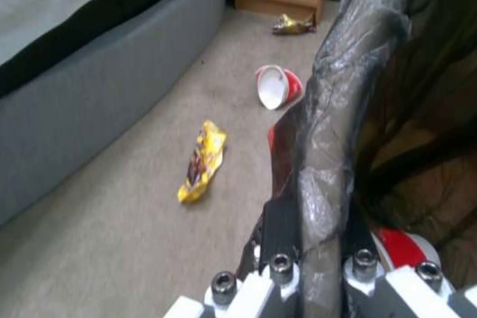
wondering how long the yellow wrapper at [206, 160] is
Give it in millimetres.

I'd say 175 millimetres.

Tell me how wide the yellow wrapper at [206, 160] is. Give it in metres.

0.062 metres, roughly.

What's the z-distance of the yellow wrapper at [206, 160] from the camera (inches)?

It's 26.9 inches away.

